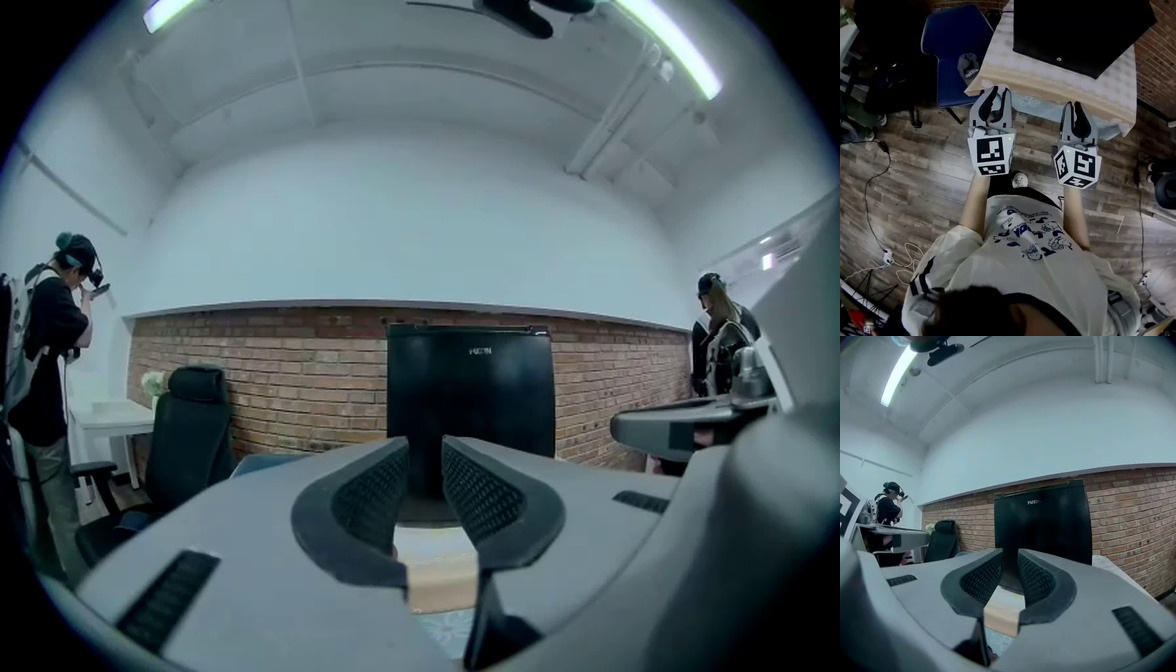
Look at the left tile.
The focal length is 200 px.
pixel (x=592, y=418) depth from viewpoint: 938 mm
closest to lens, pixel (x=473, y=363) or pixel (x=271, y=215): Pixel (x=473, y=363)
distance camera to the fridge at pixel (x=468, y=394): 428 mm
